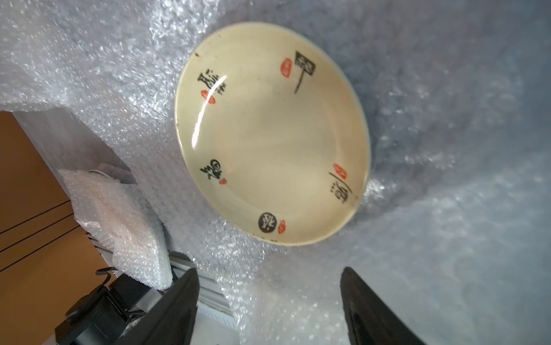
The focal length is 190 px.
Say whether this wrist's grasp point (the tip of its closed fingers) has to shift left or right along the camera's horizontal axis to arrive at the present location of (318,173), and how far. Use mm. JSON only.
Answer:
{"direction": "right", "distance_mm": 34}

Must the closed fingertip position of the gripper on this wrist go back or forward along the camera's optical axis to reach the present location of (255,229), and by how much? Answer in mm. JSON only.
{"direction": "forward", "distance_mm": 76}

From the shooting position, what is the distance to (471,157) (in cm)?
10.2

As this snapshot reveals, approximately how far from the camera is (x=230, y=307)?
0.318 m

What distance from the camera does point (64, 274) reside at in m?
0.534

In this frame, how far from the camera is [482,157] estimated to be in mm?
100

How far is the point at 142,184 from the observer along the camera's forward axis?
249mm

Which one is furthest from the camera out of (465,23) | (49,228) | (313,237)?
(49,228)

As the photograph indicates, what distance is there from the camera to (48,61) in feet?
0.607

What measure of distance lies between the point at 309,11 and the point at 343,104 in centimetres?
5.1

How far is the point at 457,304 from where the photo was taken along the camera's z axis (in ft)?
0.460

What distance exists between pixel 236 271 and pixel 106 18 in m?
0.280

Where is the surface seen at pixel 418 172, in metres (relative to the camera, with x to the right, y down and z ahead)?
(0.090, 0.002, 0.117)

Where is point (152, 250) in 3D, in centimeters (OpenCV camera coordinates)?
(-17.8, 11.4, 29.2)

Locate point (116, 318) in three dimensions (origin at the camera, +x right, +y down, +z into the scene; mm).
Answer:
(-274, 249, 345)

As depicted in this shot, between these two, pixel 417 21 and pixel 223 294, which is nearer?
pixel 417 21

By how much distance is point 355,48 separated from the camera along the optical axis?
0.105 m

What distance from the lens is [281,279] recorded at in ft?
0.745

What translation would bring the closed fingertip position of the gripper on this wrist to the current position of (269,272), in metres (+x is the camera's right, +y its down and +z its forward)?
(-0.001, 0.065, 0.137)

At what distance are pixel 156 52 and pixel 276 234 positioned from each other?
0.545ft

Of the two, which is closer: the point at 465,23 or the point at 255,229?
the point at 465,23

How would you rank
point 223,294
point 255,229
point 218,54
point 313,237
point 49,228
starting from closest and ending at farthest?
point 218,54 → point 313,237 → point 255,229 → point 223,294 → point 49,228

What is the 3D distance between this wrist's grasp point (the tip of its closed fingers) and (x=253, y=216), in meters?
0.080

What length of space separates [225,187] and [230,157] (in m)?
0.030

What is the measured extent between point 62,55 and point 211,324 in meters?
0.458

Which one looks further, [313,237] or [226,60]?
[313,237]

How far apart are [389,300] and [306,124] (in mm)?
164
